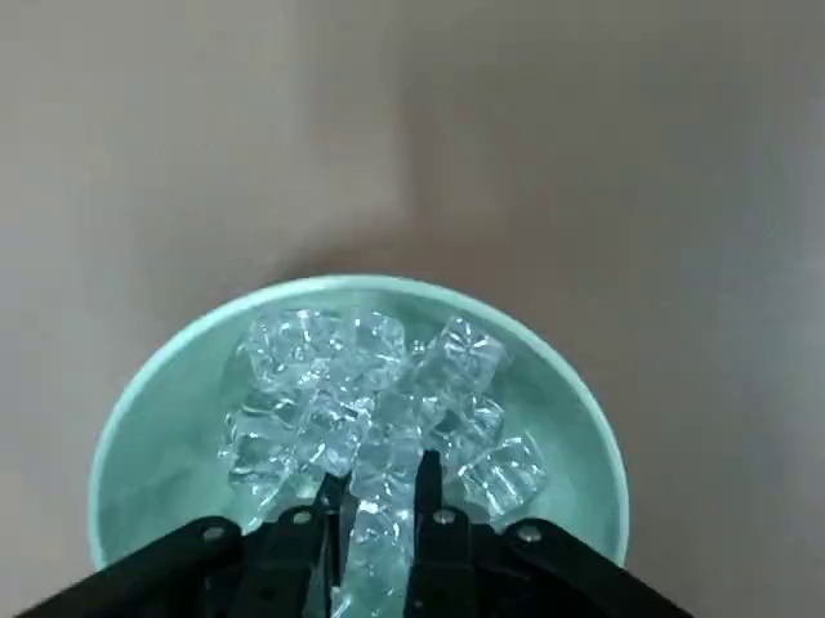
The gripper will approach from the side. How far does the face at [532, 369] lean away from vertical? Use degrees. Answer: 24
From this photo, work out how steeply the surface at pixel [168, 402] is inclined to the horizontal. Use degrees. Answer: 64
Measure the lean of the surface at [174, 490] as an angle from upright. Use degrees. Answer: 32
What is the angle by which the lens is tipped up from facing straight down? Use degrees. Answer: 11
